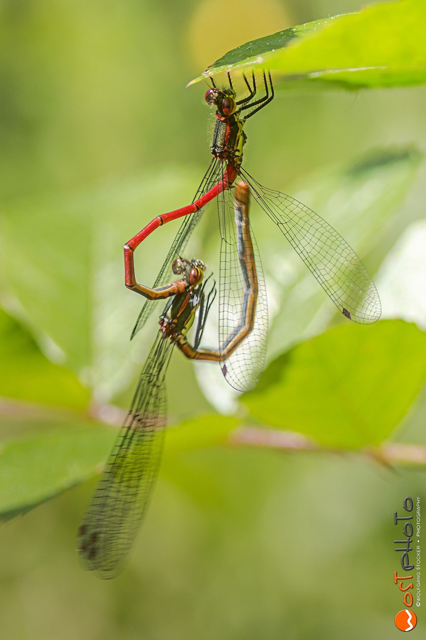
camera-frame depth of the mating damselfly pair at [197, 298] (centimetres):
9.0
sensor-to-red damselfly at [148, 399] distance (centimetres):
9.2
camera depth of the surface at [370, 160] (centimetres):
9.3
